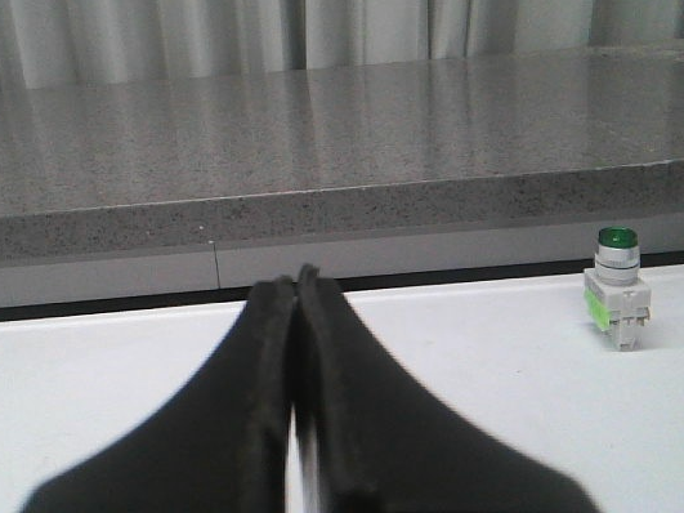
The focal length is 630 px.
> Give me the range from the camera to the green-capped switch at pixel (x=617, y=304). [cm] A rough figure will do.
I'd say 43 cm.
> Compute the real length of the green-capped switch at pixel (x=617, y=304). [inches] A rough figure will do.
I make the green-capped switch at pixel (x=617, y=304) about 3 in.
